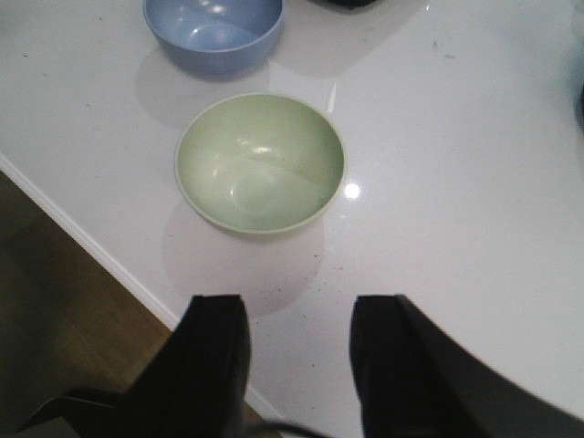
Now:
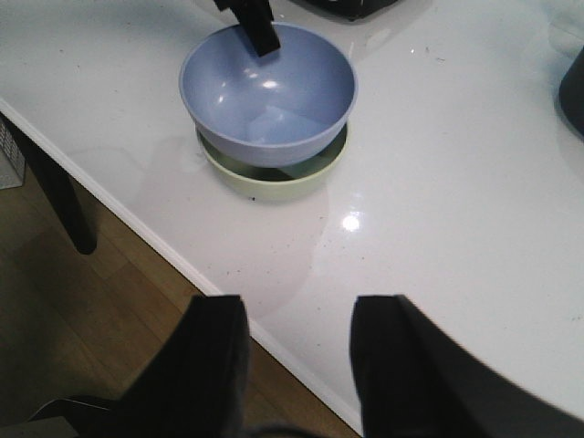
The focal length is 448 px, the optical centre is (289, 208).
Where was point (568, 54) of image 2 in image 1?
out of view
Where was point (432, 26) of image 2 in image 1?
[440, 14]
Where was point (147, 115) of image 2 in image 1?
[122, 134]
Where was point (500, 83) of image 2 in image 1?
[516, 84]
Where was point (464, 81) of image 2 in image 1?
[476, 82]
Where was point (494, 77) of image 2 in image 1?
[509, 76]
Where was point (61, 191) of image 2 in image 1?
hidden
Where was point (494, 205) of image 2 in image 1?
[507, 235]
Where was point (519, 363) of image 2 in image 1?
hidden
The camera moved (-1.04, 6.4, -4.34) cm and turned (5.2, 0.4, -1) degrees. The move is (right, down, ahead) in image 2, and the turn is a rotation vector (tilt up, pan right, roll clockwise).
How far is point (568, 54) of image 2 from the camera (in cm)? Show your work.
Same point in image 1: out of view, so can't triangulate
Estimated depth ≈ 57.6 cm
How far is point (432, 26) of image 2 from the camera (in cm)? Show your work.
Same point in image 1: (440, 14)
Lens distortion: small
Corrected for the turn = (440, 14) rotated by (-5.2, -0.4, 1) degrees = (434, 63)
Disparity in y = 63 - 26 = 37 px
Pixels from centre = 63 - 208 = -145 px
Depth = (focal length × move down - pixels from centre × move ahead) / disparity = (448 × 6.4 - (-145) × (-4.34)) / 37 = (2867.2 - 629.3) / 37 = 2237.9 / 37 = 60.5 cm
